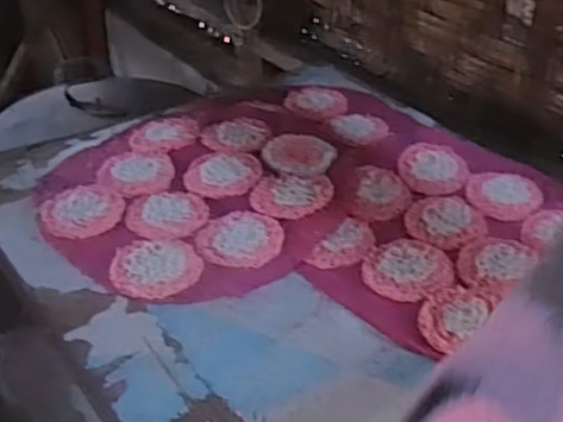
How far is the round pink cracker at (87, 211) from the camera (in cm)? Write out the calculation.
Endpoints: (40, 223), (124, 200)
True size ~ 8.8 cm
Size in the image = sqrt((124 - 40)**2 + (223 - 200)**2) = 87 px
Focal length ~ 700 px
Depth = focal length * true size / size in the image = 700 * 8.8 / 87 = 70.8 cm
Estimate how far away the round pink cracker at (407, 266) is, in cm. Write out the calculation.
Endpoints: (361, 270), (453, 270)
True size ~ 8.5 cm
Size in the image = 453 - 361 = 92 px
Depth = focal length * true size / size in the image = 700 * 8.5 / 92 = 64.7 cm
